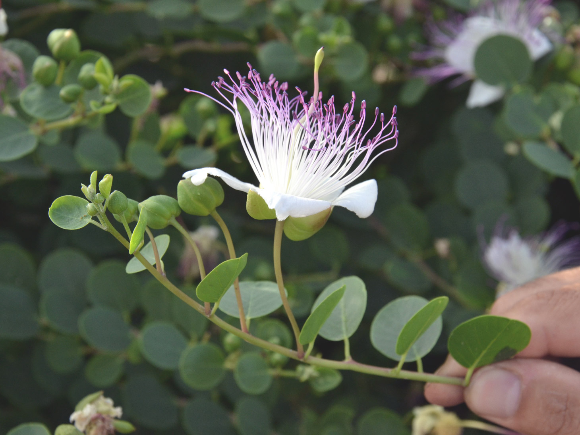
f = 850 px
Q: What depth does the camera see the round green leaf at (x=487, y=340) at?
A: 21.9 centimetres
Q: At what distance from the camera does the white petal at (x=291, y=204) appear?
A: 19.8 centimetres
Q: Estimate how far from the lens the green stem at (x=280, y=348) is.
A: 21.4 centimetres
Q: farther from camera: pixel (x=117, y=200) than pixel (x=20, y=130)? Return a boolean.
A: false
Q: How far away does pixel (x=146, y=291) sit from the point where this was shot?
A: 28.2 centimetres
